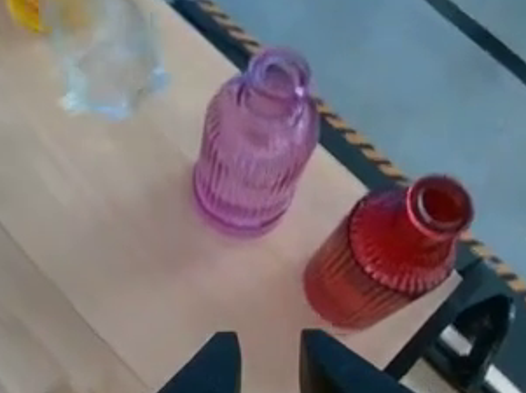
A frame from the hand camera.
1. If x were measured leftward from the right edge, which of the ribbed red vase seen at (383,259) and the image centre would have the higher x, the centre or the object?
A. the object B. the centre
B.
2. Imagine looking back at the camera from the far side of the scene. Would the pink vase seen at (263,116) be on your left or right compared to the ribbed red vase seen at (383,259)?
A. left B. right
B.
